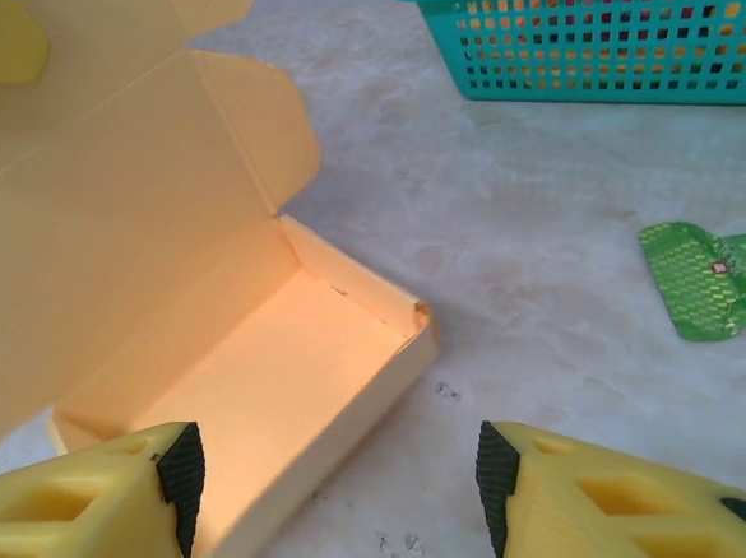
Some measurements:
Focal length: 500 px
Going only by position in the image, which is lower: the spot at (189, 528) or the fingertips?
the spot at (189, 528)
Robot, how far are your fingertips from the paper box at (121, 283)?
175 millimetres
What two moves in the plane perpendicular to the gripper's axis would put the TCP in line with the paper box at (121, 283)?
101 millimetres left, 40 millimetres down
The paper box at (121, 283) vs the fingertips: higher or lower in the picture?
higher
